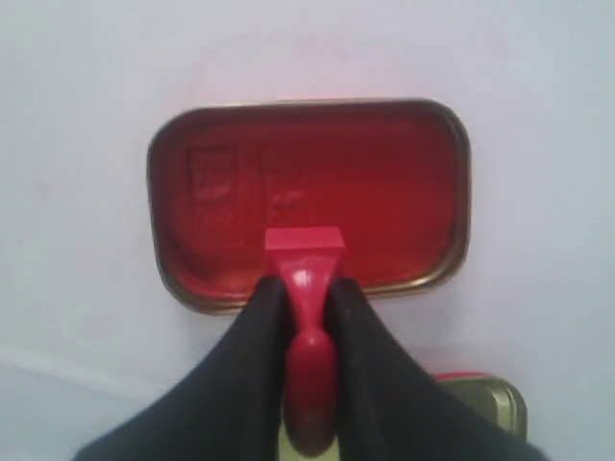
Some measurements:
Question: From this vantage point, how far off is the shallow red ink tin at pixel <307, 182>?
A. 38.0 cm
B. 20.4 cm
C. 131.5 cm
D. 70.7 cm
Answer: B

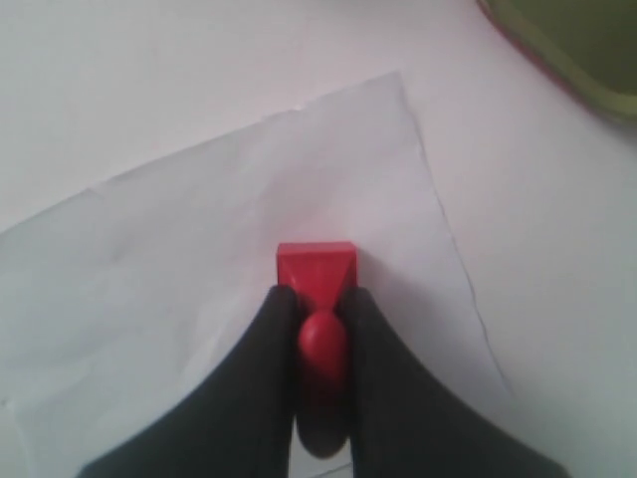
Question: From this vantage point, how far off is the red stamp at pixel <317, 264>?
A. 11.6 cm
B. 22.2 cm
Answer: A

